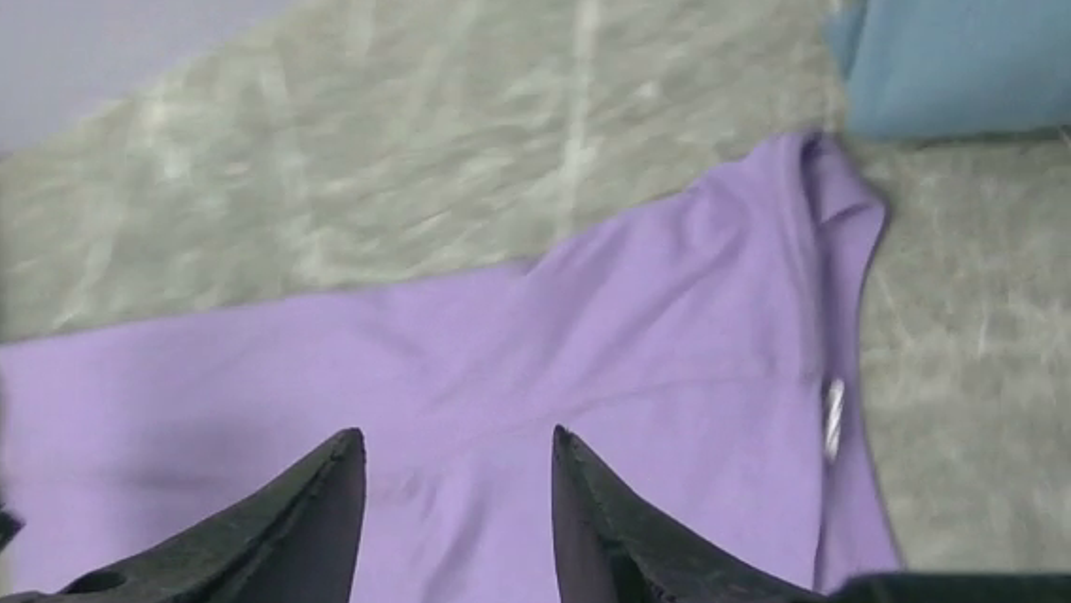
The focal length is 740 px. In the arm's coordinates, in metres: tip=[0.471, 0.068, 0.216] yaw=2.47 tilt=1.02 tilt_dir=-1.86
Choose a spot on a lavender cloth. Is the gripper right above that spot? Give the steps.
Lavender cloth: pixel (682, 331)
Spot straight below the gripper: (721, 414)
Gap right in the image ~ -0.017 m
Gap up in the image ~ 0.036 m
Image right, in the arm's axes = (cos(yaw), sin(yaw)) = (cos(2.47), sin(2.47)) = (-0.783, 0.622)
Image up, in the arm's axes = (-sin(yaw), cos(yaw)) = (-0.622, -0.783)
Move = gap right * image right + gap up * image up = -0.017 * (-0.783, 0.622) + 0.036 * (-0.622, -0.783) = (-0.009, -0.039) m
Target = tip + move = (0.471, 0.068) + (-0.009, -0.039) = (0.462, 0.029) m
Length of the move = sqrt((-0.009)**2 + (-0.039)**2) = 0.040 m
Lined up (within 0.02 m)? 0.040 >= 0.02, so no
